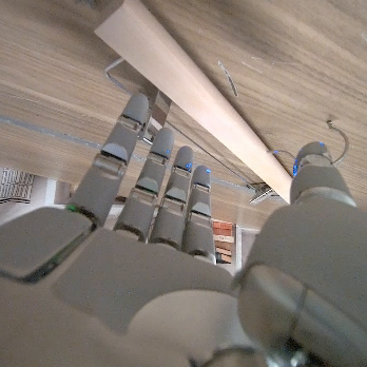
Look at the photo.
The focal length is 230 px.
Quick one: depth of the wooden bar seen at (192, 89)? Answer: Roughly 17 cm.
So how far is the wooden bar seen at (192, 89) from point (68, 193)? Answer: Best guess: 49 cm.
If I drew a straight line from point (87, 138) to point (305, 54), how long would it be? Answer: I'd say 27 cm.
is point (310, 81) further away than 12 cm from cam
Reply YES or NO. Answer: YES
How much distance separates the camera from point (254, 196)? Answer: Looks like 43 cm.
